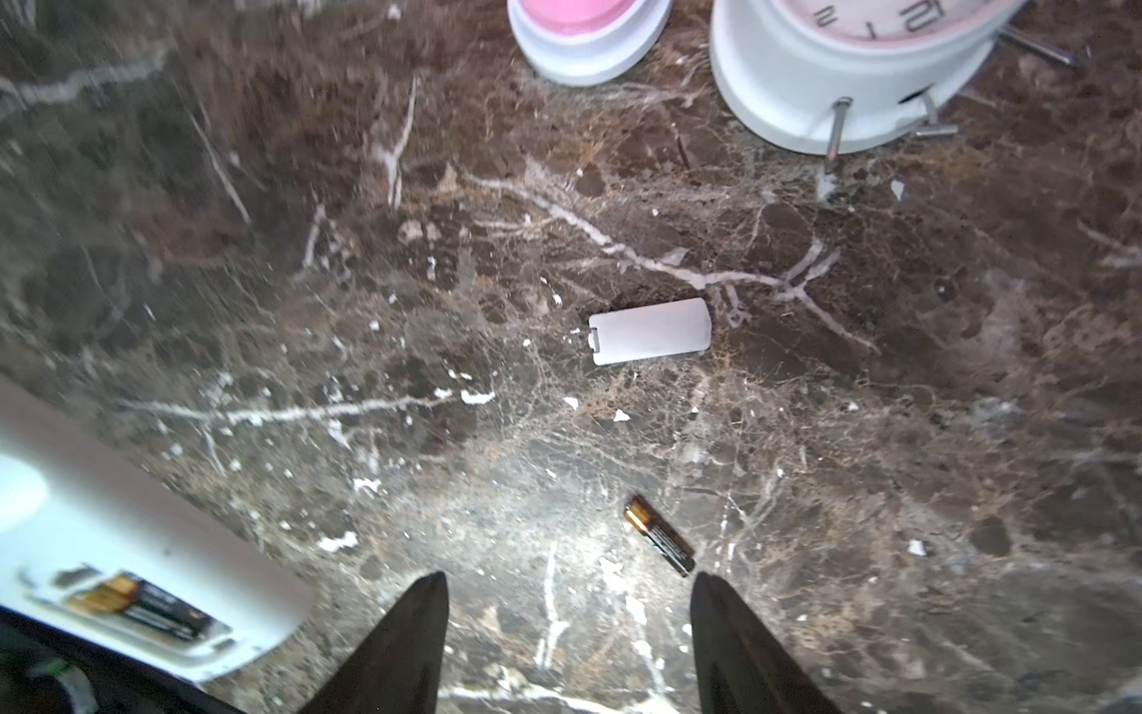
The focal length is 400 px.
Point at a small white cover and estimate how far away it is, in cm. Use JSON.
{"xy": [650, 331], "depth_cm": 20.6}
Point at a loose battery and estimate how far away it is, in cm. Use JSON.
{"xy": [660, 535], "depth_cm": 20.8}
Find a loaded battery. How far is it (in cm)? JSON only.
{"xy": [139, 603], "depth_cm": 13.2}
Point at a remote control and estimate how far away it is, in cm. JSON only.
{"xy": [124, 526], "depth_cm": 11.6}
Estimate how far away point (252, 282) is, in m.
0.27
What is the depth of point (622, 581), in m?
0.22
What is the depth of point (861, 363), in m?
0.19
